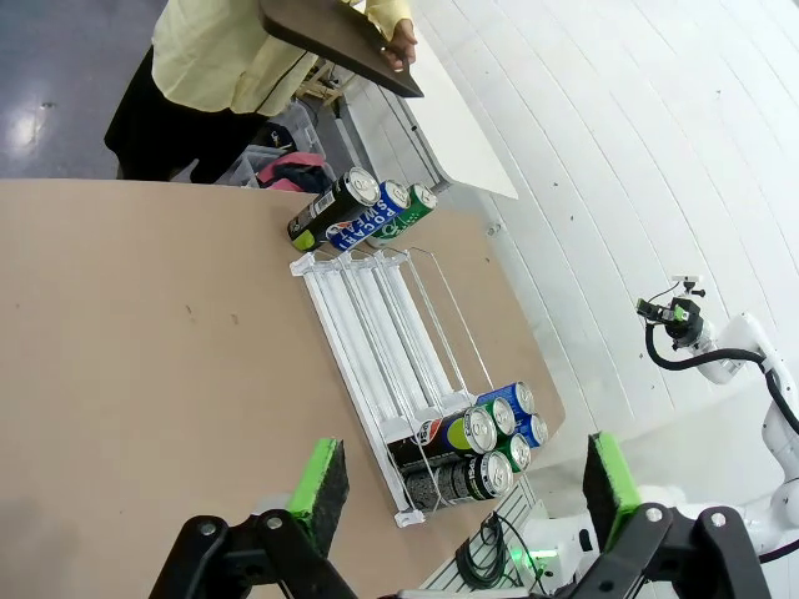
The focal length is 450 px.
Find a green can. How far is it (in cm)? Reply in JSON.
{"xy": [422, 199], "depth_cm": 67.6}
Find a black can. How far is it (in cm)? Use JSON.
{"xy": [453, 437], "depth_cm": 50.4}
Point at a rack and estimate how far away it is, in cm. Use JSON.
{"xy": [401, 387], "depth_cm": 65.1}
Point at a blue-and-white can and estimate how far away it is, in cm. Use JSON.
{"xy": [517, 393], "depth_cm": 62.2}
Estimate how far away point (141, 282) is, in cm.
42.2
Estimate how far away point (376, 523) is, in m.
0.521
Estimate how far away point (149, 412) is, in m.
0.377
